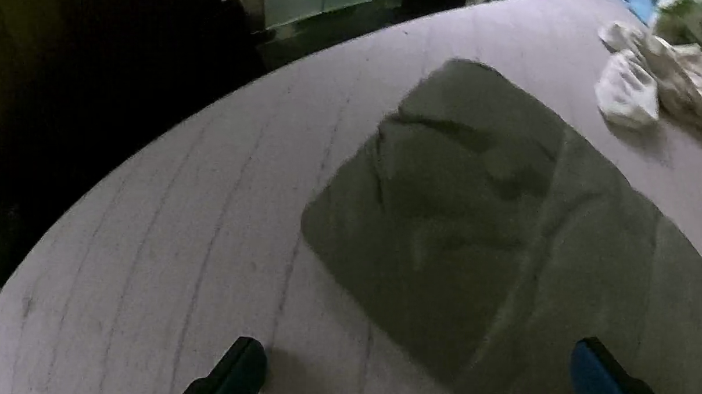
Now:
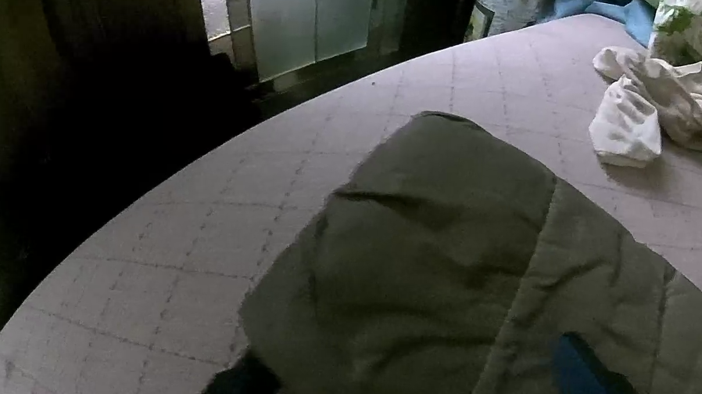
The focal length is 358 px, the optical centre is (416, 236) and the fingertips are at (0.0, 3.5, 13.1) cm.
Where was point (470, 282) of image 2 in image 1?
[505, 196]
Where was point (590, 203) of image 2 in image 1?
[596, 151]
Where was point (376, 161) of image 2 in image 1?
[421, 93]
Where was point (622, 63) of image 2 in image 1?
[626, 37]
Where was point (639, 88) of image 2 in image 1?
[641, 61]
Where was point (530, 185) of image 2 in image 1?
[548, 127]
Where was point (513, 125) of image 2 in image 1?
[530, 78]
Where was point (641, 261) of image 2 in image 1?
[641, 204]
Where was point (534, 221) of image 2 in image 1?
[553, 155]
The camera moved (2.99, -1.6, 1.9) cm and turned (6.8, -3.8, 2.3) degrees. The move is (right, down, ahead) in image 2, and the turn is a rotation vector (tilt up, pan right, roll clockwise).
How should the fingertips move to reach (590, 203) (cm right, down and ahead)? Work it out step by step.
Same point in image 1: (596, 151)
Lens distortion: too large to triangulate
Depth: about 15.2 cm
Right of the camera: about 8.1 cm
Down from the camera: about -1.5 cm
Offset = (right, down, depth) - fingertips = (8.1, -1.5, 15.2) - (0.0, 3.5, 13.1) = (8.1, -5.0, 2.1) cm
Between the fingers? no
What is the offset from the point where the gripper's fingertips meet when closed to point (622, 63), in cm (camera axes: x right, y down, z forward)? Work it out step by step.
Same point in image 1: (626, 37)
Lens distortion: too large to triangulate
Depth: about 21.4 cm
Right of the camera: about 15.5 cm
Down from the camera: about -13.0 cm
Offset = (right, down, depth) - fingertips = (15.5, -13.0, 21.4) - (0.0, 3.5, 13.1) = (15.5, -16.5, 8.3) cm
Between the fingers? no
